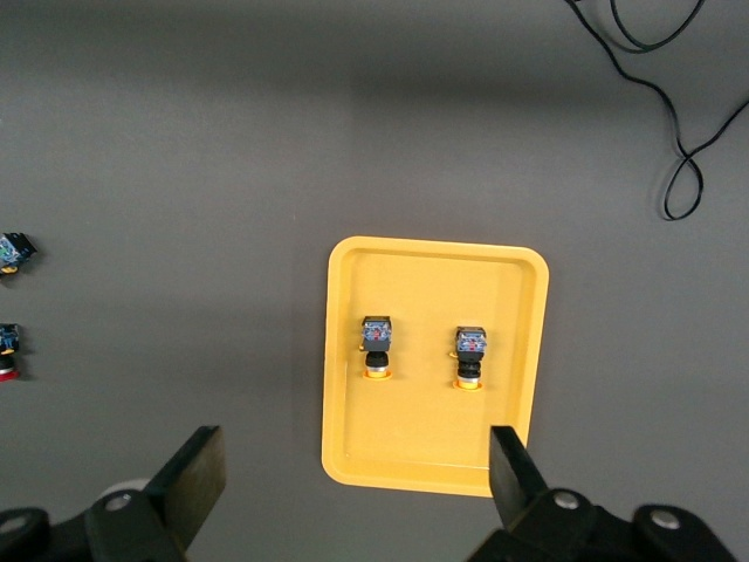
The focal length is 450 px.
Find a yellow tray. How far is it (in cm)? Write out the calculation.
Pixel: (404, 432)
Endpoints: (422, 490), (441, 242)
Apparent span = √((441 − 422)² + (490 − 242)²) = 249 px
Actual span ≈ 33.3 cm
Distance = focal length × actual span / apparent span = 450 × 33.3 / 249 = 60.2 cm
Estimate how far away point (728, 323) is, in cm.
56.5
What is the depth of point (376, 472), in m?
0.613
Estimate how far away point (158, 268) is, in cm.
60.0
